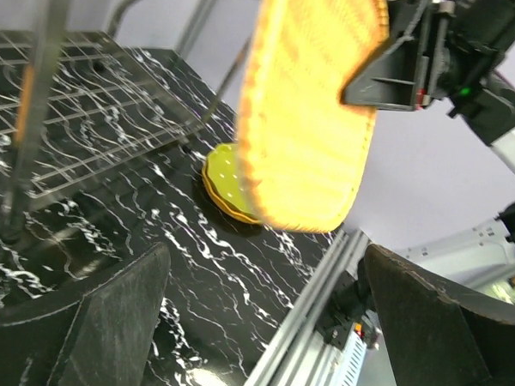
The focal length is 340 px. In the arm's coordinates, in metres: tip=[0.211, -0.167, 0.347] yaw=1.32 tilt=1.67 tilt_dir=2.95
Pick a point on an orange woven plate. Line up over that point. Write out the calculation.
Orange woven plate: pixel (303, 142)
Going straight down, the gripper lands: below the picture
Error right in the picture ≈ 0.024 m
Error up in the picture ≈ 0.103 m
Picture right, in the arm's axes = (cos(yaw), sin(yaw)) = (cos(1.32), sin(1.32)) = (0.248, 0.969)
Picture up, in the arm's axes = (-sin(yaw), cos(yaw)) = (-0.969, 0.248)
Move = error right × picture right + error up × picture up = 0.024 × (0.248, 0.969) + 0.103 × (-0.969, 0.248) = (-0.094, 0.049) m
New position = tip + move = (0.211, -0.167) + (-0.094, 0.049) = (0.117, -0.118) m
Length of the move = √((-0.094)² + 0.049²) = 0.106 m
Already lined up (within 0.02 m)? 0.106 ≥ 0.02, so no
